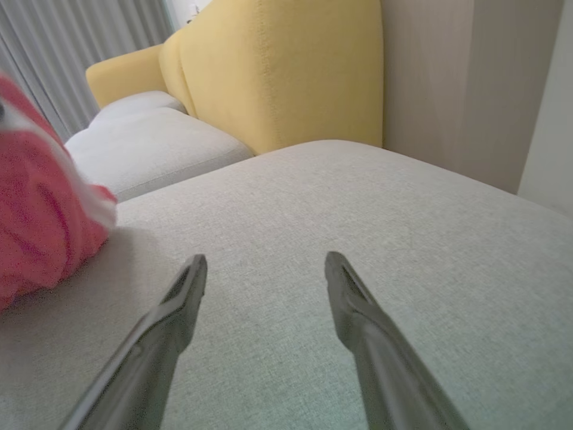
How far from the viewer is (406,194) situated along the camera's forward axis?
12.94 inches

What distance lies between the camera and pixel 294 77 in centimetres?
63.1

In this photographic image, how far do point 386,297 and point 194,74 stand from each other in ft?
4.360

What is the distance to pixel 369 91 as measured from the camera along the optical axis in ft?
2.353

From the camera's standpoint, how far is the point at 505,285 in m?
0.212

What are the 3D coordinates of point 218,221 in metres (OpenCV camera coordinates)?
(-0.077, 0.007, 0.324)

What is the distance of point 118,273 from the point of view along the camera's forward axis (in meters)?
0.264

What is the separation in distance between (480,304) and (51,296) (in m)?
0.349

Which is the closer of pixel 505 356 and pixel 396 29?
pixel 505 356

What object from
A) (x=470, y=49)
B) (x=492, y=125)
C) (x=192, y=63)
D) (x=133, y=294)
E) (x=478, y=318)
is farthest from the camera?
(x=192, y=63)

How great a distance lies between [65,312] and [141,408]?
0.783ft

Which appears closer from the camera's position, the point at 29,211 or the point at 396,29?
the point at 29,211

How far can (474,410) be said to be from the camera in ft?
0.470

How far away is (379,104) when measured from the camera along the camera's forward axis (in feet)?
2.459

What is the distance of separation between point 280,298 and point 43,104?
3.853 meters

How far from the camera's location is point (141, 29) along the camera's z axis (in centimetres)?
308.1

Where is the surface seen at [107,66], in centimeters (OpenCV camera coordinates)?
(-149.5, -124.6, 241.2)

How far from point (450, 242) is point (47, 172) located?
1.066 ft

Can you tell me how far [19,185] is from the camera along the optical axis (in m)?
0.190

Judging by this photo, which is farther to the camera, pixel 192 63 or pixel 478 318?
pixel 192 63

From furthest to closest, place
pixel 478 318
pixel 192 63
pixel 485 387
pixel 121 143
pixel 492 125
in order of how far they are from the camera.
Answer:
pixel 192 63
pixel 121 143
pixel 492 125
pixel 478 318
pixel 485 387

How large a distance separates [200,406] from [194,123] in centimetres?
94.4

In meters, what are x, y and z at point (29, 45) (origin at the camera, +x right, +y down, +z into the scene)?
(-2.497, -1.664, 2.695)
